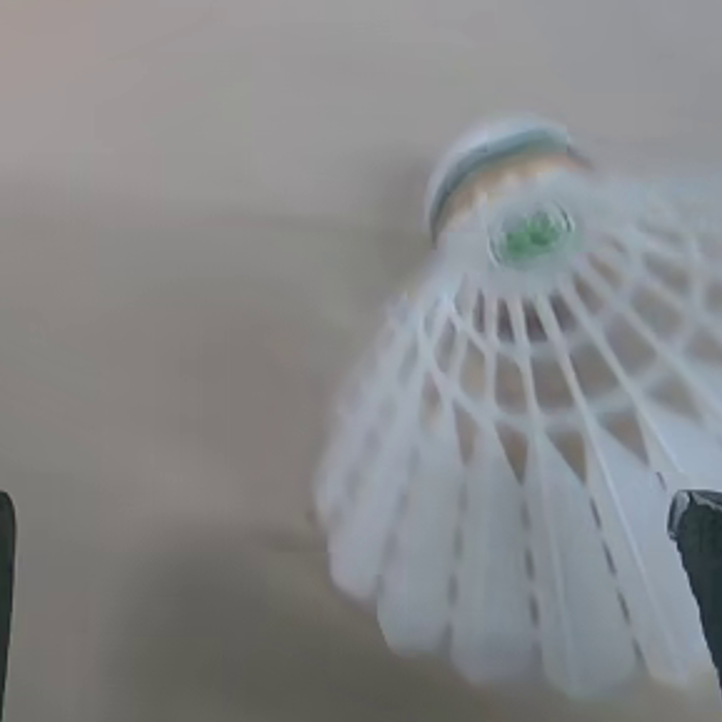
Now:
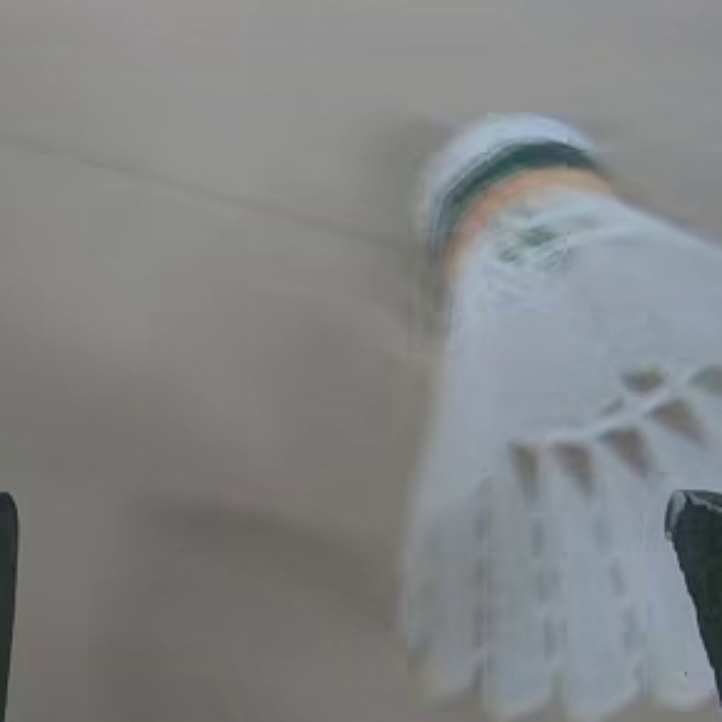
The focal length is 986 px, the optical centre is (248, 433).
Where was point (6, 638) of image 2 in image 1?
on the gripper
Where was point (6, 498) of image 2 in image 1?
on the gripper
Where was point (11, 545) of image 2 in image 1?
on the gripper
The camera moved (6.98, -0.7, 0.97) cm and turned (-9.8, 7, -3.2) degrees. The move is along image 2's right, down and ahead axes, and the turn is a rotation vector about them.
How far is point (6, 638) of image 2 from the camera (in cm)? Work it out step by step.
In image 1: it moves with the camera, so can't triangulate
Depth by eye ≈ 8.4 cm
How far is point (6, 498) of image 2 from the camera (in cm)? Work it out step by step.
In image 1: it moves with the camera, so can't triangulate
Depth by eye ≈ 8.9 cm
